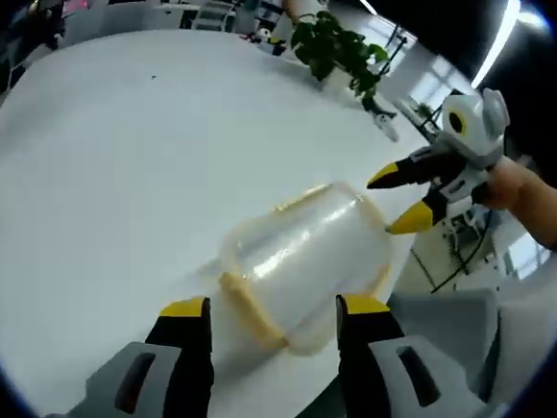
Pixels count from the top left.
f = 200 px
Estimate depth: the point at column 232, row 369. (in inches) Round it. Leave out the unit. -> 5
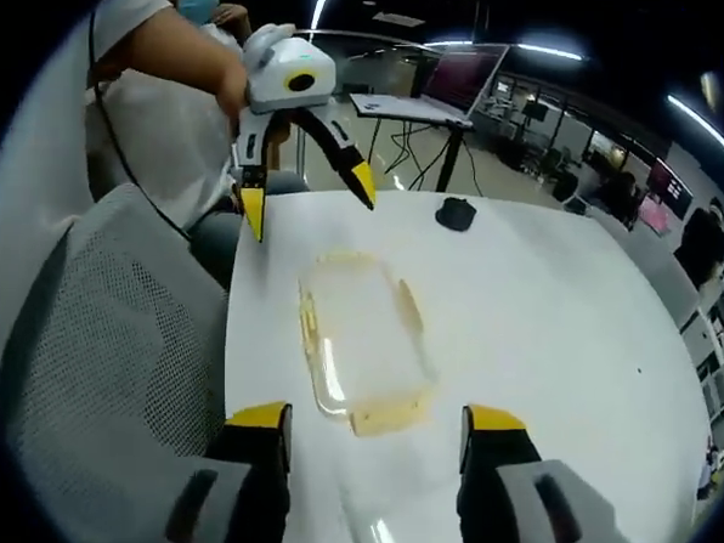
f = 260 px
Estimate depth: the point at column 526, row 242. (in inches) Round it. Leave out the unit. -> 17
